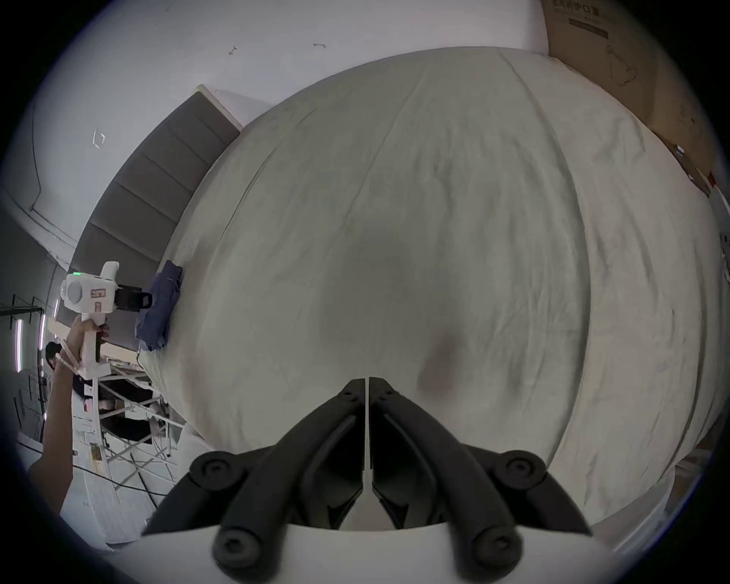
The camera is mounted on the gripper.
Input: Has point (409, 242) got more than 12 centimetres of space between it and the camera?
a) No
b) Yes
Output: b)
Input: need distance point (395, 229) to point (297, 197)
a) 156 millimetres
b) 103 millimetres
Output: a)
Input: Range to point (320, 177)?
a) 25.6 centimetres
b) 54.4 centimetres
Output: a)
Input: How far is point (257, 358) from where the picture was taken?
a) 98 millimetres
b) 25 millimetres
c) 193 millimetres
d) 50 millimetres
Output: c)
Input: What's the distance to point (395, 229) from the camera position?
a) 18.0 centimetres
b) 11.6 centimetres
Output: a)
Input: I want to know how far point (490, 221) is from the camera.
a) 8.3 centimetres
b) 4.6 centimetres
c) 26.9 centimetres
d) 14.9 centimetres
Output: d)
